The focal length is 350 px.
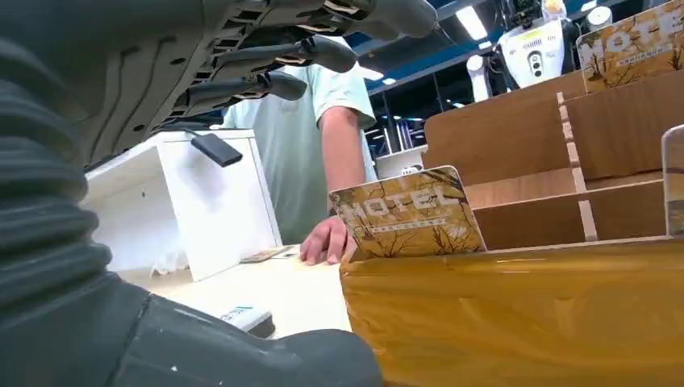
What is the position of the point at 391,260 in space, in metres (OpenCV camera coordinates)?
(0.021, 0.028, 0.148)

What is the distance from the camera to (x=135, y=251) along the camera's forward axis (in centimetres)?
105.9

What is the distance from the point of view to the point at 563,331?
0.114 meters

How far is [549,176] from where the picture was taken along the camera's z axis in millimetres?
236

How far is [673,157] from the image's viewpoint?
86mm

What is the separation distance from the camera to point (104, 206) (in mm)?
1115

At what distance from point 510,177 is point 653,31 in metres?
0.110

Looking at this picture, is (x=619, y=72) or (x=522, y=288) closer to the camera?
(x=522, y=288)

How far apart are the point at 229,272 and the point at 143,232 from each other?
585mm

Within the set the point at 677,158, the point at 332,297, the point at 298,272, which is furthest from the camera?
the point at 298,272

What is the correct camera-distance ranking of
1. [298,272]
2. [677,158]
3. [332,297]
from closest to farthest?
1. [677,158]
2. [332,297]
3. [298,272]

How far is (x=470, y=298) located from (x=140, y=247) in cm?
112.3

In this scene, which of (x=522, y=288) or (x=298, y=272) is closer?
(x=522, y=288)

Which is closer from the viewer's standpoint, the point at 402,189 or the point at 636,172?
the point at 402,189

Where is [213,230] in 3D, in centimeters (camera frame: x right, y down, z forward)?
(-22.1, 6.1, 60.4)

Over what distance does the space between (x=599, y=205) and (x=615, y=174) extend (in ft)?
0.321

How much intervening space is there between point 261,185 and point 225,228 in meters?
0.126

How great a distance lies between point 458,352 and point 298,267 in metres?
0.389

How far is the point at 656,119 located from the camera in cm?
18.8

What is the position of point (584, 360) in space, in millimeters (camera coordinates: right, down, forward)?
(79, 54, 112)

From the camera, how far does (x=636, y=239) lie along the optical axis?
0.103 m

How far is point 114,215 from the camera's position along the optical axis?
1.093 m

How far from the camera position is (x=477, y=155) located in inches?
10.30
